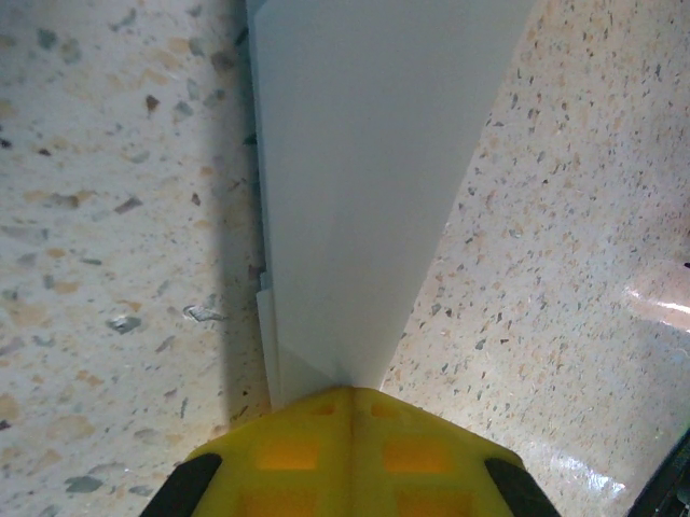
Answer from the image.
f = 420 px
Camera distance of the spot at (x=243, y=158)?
Approximately 6.5 cm
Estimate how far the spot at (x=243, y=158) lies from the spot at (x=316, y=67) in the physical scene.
Approximately 1.8 cm
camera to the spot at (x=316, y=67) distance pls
Approximately 6.4 cm
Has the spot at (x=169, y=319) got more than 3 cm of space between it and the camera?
Yes
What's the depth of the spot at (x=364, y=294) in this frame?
Approximately 8.5 cm
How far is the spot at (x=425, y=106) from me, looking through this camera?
Approximately 8.0 cm
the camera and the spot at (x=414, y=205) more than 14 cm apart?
No
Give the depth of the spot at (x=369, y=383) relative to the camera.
Approximately 9.5 cm
